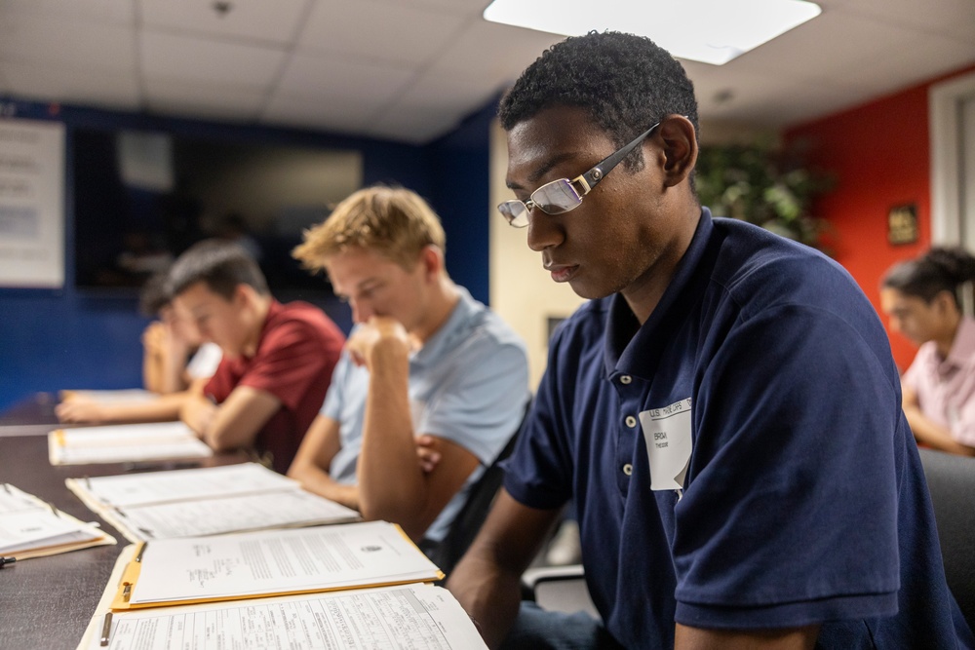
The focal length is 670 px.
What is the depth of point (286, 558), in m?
0.82
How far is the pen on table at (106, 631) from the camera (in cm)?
63.2
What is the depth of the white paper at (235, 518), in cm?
106.4
